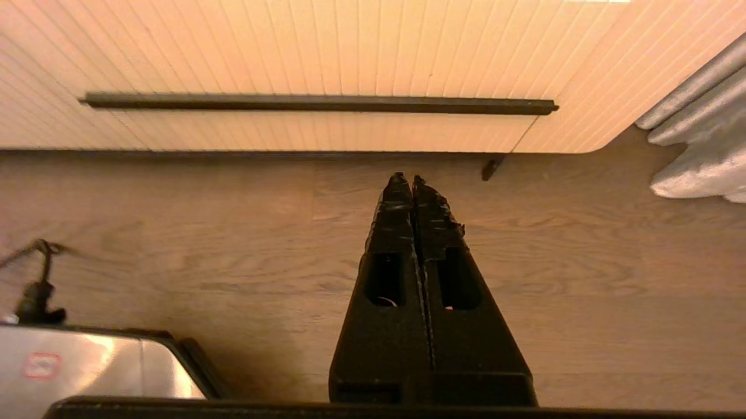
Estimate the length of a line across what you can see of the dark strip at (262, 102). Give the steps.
Real span ~ 59.8 cm
Edges: (79, 100), (557, 107)
Span in the image = sqrt((557 - 79)**2 + (107 - 100)**2) = 478 px
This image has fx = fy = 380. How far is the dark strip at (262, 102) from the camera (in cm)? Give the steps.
Distance from the camera = focal length * real span / span in the image = 380 * 59.8 / 478 = 47.5 cm
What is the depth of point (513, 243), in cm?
67.4
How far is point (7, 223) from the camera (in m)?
0.695
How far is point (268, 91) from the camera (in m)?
0.459
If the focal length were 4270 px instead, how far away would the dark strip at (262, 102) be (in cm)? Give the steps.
Distance from the camera = focal length * real span / span in the image = 4270 * 59.8 / 478 = 534.2 cm
